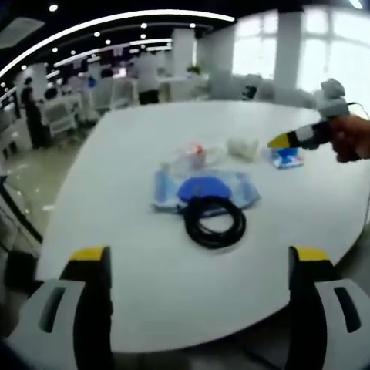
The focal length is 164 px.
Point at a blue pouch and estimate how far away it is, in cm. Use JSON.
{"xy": [206, 189], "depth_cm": 34.3}
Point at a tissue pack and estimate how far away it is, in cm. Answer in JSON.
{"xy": [285, 159], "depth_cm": 46.2}
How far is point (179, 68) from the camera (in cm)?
432.2
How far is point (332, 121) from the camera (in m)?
0.197
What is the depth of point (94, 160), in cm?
44.9
